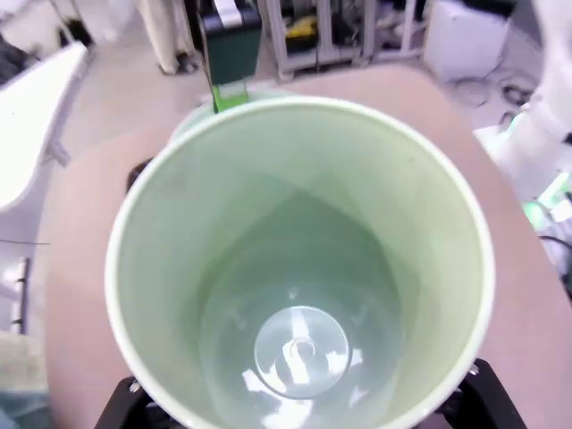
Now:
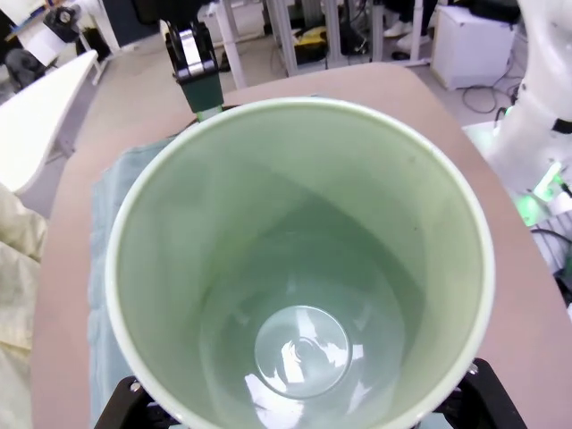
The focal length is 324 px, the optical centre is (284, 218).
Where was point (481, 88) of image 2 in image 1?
[473, 80]
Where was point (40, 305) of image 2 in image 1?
[50, 336]
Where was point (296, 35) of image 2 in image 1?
[286, 24]
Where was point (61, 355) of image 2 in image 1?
[80, 391]
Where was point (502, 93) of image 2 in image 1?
[494, 84]
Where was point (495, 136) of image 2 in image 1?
[504, 142]
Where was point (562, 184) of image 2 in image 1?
[566, 192]
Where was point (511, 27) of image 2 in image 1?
[505, 21]
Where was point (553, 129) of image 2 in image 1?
[565, 141]
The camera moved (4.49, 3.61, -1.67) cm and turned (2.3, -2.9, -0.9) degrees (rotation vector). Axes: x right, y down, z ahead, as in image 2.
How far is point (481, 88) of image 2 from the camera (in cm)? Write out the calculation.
In image 1: (473, 80)
Lens distortion: too large to triangulate
Estimated depth ≈ 174.7 cm
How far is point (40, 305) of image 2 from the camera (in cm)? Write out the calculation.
In image 1: (50, 336)
Lens distortion: too large to triangulate
Estimated depth ≈ 31.3 cm
